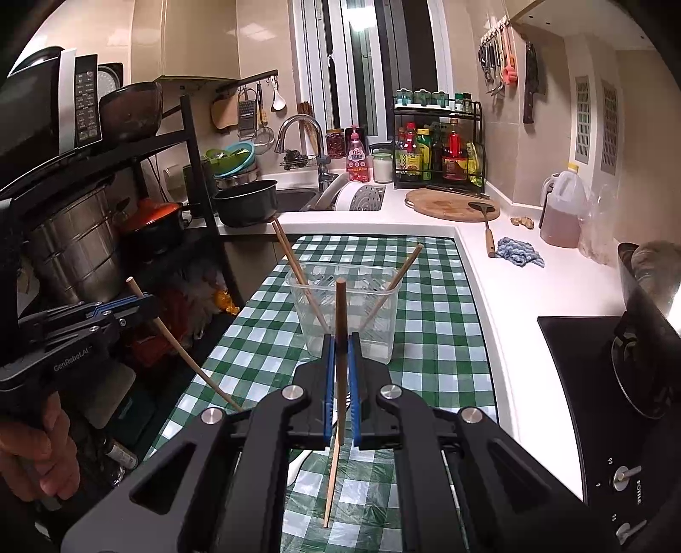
Guess how far the black shelf rack at (197, 171) is from the lens. Report lengths in mm. A rough figure will do. Write numbers in words.
seven hundred twenty-seven millimetres
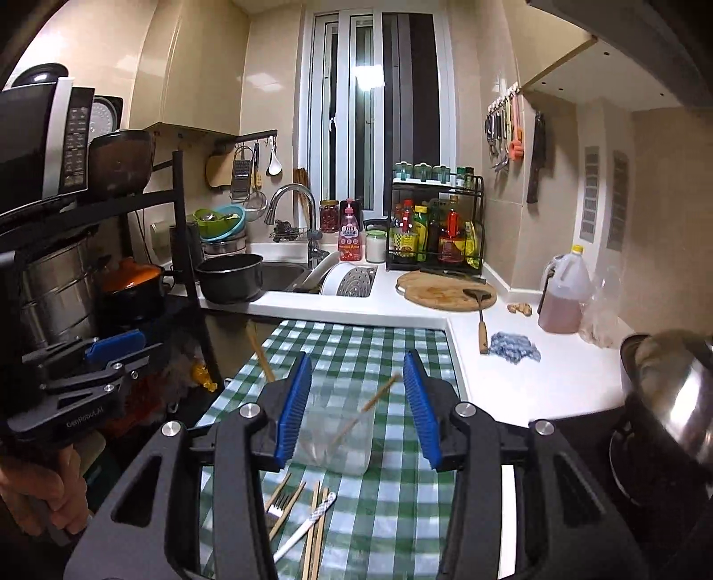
Guess how far the white counter at (534, 383) is from the lens. Report lengths in mm. A rough figure will do. Write numbers in words.
four hundred forty-four millimetres
